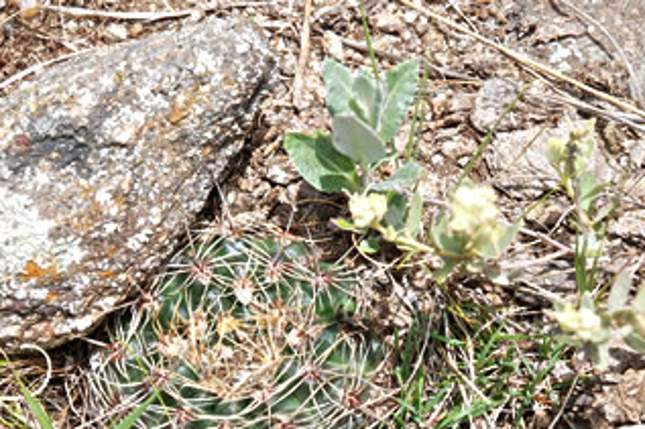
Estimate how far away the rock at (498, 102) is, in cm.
80.7
